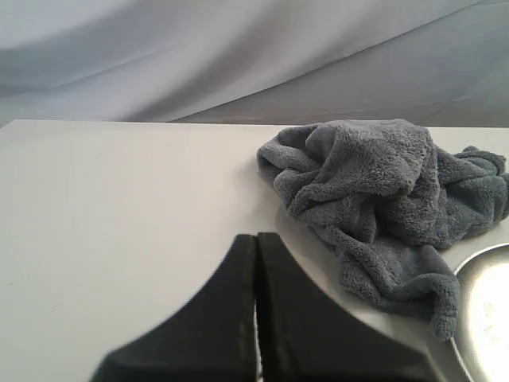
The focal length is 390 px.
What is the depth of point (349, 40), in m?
1.014
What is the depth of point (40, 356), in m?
0.306
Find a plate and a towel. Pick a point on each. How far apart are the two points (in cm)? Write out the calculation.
Plate: at (487, 318), depth ≈ 32.4 cm
Towel: at (381, 198), depth ≈ 38.2 cm
Difference in the image plane ≈ 11.6 cm
Depth difference = 38.2 − 32.4 = 5.8 cm
Straight-line distance = √(difference in the image plane² + depth difference²) = √(11.6² + 5.8²) = 13.0 cm
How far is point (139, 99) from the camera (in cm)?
111.3
